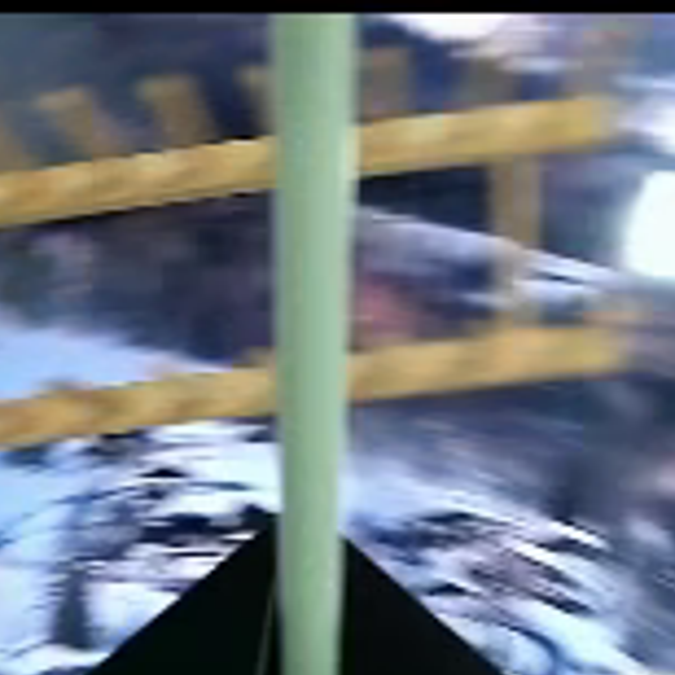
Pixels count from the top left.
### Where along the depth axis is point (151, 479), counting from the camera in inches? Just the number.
18.0

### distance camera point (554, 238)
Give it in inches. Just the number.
18.3

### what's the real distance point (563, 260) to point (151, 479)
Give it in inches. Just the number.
8.0

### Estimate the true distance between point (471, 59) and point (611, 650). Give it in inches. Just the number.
10.3

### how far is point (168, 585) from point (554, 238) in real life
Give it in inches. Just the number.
8.8

